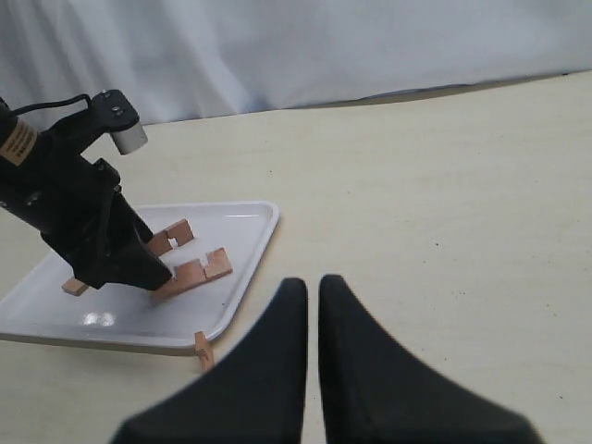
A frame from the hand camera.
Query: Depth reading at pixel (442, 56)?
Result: 24 in
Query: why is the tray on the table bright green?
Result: it isn't green, the tray is a pale white or light grey.
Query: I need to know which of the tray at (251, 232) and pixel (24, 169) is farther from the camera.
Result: the tray at (251, 232)
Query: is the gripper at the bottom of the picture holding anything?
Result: no, the dark jaws at the bottom edge don't seem to be holding anything.
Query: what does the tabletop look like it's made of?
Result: it looks like light-coloured wood, or a wood-look surface.
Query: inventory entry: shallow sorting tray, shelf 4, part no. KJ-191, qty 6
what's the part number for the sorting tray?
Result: the part number is KJ-191.
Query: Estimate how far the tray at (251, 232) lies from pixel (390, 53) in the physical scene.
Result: 13 in
